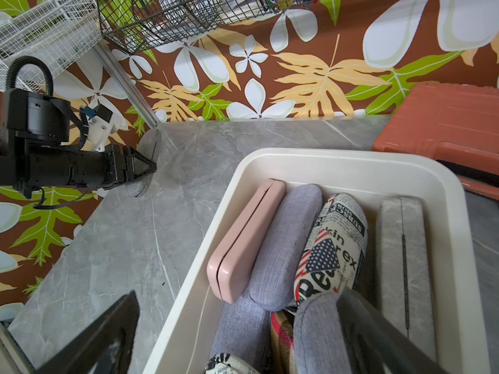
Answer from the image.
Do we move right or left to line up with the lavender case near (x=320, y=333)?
right
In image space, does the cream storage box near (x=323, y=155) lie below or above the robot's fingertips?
above
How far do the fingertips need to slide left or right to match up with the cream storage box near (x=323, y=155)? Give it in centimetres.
right 10.9
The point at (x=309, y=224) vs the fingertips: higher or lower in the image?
higher
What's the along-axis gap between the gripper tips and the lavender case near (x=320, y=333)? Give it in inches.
1.2
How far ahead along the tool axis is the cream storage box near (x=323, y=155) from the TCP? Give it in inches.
7.2
